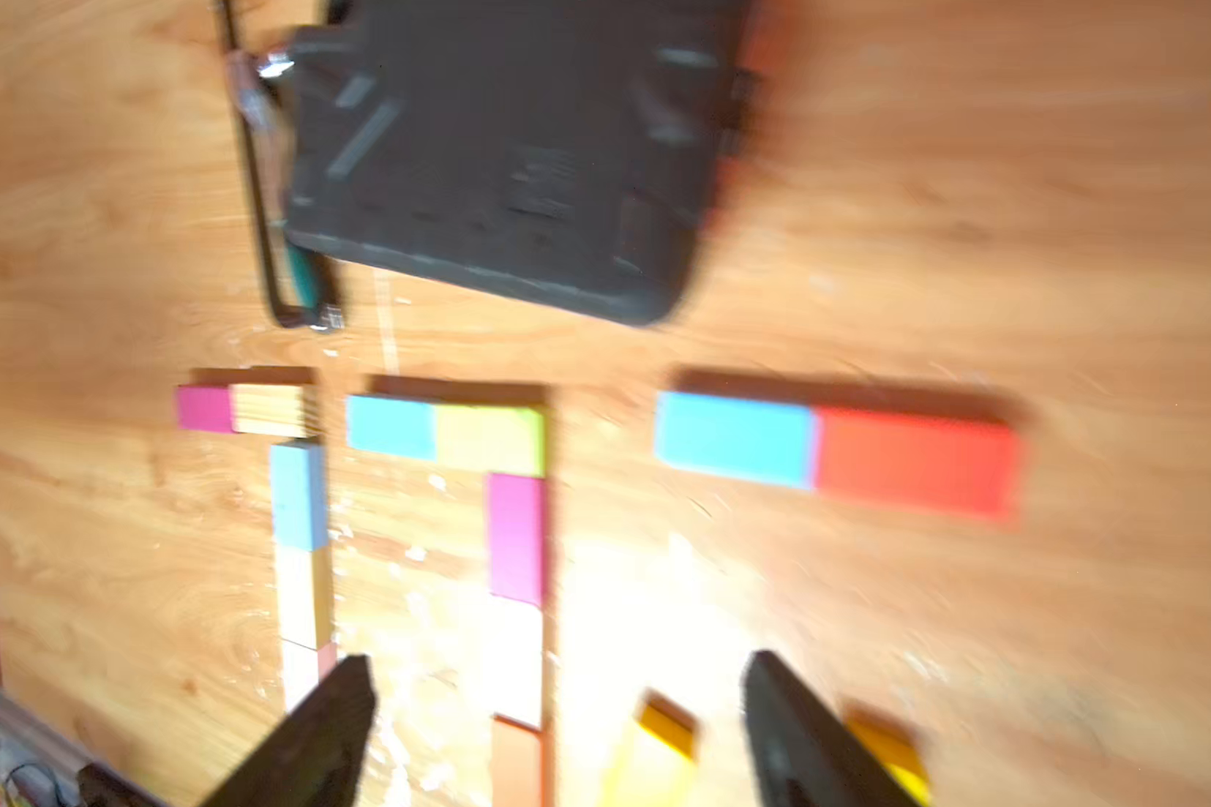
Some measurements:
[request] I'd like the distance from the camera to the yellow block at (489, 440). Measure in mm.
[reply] approximately 244 millimetres
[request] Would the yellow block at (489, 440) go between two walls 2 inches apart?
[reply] yep
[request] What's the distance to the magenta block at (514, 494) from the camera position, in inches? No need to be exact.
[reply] approximately 10 inches
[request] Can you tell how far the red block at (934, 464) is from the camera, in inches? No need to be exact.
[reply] approximately 7 inches
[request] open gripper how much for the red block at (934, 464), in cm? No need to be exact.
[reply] approximately 3 centimetres
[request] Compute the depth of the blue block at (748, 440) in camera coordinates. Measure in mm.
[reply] approximately 196 millimetres
